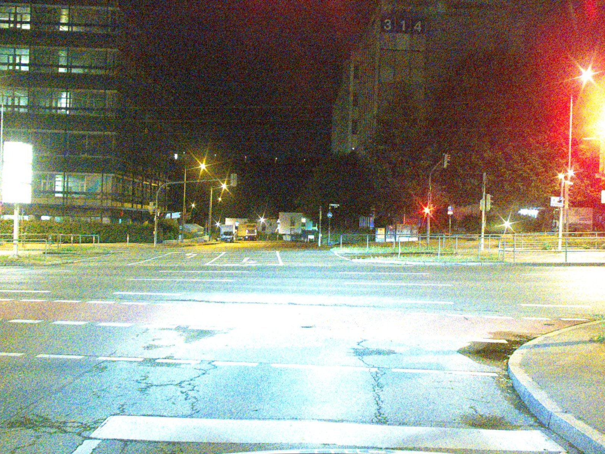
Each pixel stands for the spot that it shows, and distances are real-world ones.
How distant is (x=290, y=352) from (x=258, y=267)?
14.7 meters

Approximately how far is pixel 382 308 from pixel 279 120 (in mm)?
20386

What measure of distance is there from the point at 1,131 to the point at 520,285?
55.9 meters

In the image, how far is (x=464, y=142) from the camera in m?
53.2

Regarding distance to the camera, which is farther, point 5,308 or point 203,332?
point 5,308

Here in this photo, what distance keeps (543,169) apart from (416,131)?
10803 millimetres

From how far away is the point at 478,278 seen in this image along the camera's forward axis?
61.1 ft

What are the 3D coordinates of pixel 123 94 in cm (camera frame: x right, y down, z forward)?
(-1787, -1263, 6123)

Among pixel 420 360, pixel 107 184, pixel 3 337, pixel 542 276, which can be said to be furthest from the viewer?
pixel 107 184

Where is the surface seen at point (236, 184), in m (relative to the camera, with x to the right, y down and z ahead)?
(-5.72, -3.54, 52.77)

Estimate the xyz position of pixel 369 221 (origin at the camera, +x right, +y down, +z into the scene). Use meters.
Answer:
(7.18, -0.51, 64.93)

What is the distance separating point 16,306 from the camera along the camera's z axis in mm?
11247

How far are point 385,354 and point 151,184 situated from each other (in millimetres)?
66068

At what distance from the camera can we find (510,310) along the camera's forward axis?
1229 centimetres

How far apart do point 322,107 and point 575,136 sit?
96.7ft

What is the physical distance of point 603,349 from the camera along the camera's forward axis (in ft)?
26.0

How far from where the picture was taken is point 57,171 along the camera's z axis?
195 feet

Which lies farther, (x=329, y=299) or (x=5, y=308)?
(x=329, y=299)

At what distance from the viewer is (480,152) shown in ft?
173

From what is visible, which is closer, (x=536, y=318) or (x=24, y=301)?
(x=536, y=318)

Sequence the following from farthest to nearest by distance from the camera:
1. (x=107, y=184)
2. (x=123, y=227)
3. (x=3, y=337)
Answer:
(x=107, y=184) → (x=123, y=227) → (x=3, y=337)

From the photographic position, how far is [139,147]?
221ft

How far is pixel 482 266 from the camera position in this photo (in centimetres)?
2215
